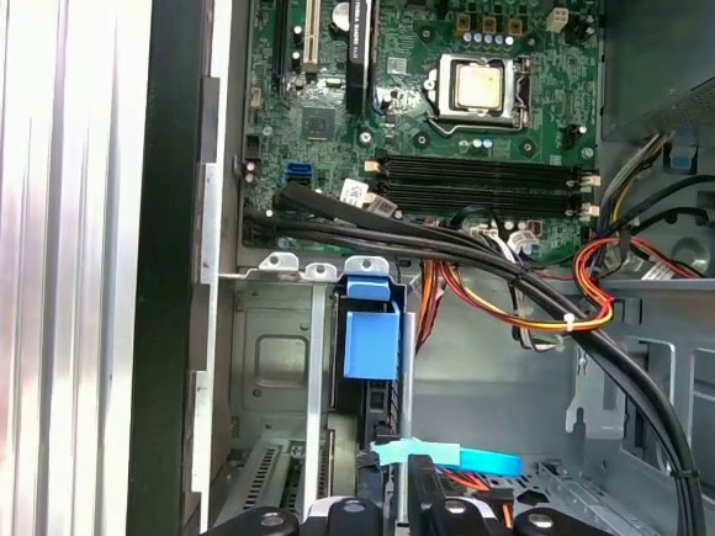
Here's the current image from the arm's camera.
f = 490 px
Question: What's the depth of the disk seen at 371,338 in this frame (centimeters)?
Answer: 19.0 cm

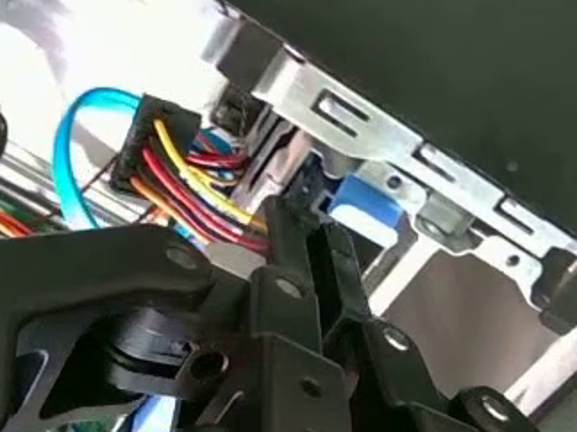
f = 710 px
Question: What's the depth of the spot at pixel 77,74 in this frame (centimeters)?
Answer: 31.4 cm

